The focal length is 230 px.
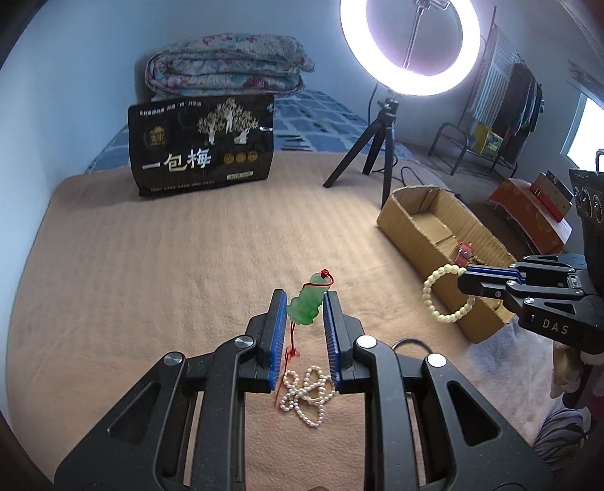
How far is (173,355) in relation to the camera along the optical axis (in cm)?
6.6

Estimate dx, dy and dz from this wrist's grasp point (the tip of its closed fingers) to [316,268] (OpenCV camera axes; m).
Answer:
(0.017, 0.003, 0.157)

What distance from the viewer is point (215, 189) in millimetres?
365

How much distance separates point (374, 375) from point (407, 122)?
2.192 metres

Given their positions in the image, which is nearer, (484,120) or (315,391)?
(315,391)

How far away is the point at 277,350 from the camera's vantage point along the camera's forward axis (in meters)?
0.078

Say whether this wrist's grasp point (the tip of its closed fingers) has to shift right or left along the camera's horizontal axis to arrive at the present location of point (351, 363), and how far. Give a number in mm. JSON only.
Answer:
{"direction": "right", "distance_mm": 17}

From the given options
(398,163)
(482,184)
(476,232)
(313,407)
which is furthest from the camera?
(482,184)

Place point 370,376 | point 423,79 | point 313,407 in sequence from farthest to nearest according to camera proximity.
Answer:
point 423,79 → point 313,407 → point 370,376

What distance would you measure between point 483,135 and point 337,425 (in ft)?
7.849

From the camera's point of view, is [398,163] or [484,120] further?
[484,120]

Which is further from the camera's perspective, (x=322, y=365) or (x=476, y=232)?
(x=476, y=232)

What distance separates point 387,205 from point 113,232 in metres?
0.415

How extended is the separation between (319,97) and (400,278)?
123.6cm

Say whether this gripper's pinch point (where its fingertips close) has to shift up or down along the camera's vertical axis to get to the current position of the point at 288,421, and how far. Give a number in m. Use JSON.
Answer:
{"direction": "down", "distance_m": 0.127}

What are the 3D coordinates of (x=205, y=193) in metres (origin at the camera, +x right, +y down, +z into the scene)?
(-0.159, -0.073, 0.352)

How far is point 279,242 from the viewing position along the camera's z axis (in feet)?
1.008

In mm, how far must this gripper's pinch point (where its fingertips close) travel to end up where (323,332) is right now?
119

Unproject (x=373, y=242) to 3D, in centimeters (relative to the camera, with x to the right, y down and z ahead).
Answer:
(10.7, 0.6, 34.1)

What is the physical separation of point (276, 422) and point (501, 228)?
1735 millimetres

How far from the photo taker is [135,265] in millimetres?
232

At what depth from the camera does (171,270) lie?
242 millimetres

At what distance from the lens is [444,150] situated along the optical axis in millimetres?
1936

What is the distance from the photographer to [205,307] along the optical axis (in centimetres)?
22.2

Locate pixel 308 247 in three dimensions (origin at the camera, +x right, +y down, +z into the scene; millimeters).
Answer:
(7, 13, 310)

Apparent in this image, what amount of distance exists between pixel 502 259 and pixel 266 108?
48.6cm

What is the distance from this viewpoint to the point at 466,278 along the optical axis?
15.2 centimetres
